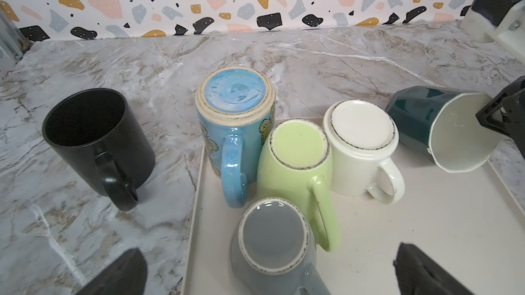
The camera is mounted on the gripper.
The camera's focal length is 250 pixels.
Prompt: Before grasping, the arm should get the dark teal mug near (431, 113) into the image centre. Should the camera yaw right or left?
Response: right

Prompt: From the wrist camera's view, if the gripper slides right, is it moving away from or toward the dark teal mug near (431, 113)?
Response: toward

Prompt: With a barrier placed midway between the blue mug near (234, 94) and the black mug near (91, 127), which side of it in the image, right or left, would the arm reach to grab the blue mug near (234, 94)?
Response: right

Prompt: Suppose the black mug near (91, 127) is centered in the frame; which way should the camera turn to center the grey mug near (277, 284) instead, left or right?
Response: right

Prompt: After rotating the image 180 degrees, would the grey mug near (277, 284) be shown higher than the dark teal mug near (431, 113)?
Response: yes

